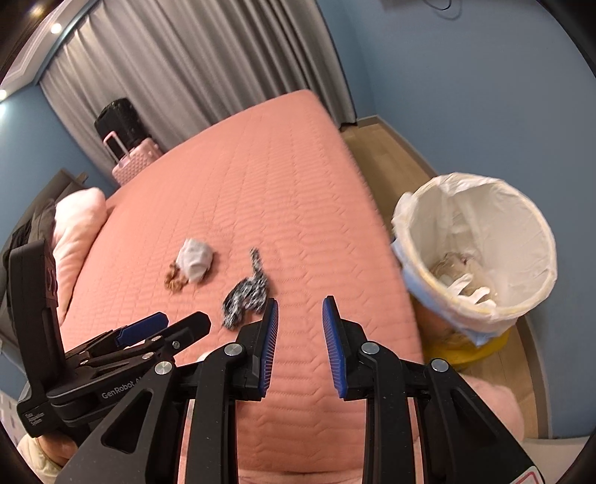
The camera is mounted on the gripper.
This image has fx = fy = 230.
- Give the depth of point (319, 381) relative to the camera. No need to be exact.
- 21 centimetres
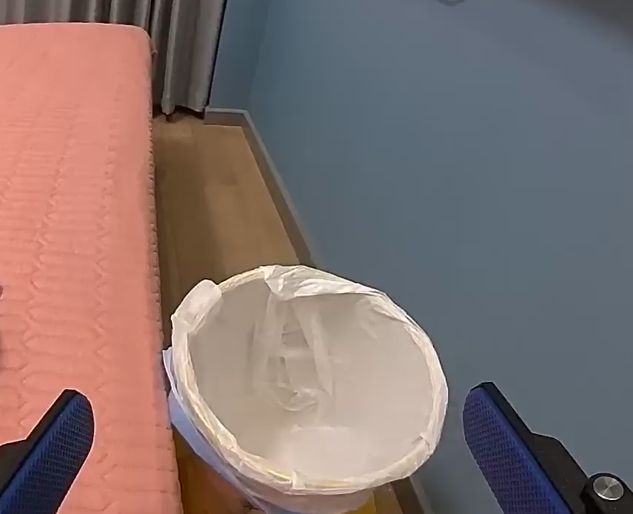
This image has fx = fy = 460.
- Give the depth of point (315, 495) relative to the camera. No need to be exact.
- 30 centimetres
